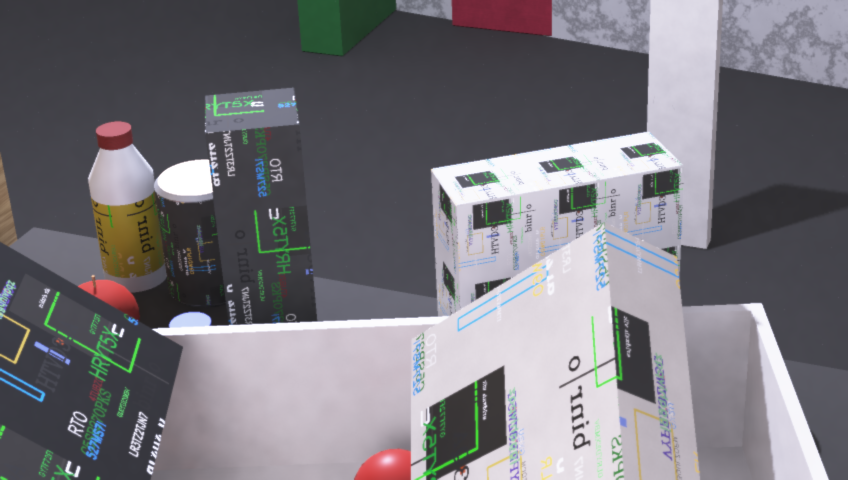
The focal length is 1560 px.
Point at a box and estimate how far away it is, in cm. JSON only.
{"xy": [260, 206], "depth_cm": 119.0}
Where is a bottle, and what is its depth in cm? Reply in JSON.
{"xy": [126, 211], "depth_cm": 134.3}
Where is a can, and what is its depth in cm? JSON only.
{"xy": [190, 234], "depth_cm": 131.3}
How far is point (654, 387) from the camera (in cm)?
78.5
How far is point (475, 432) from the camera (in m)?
0.844
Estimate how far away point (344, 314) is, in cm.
133.3
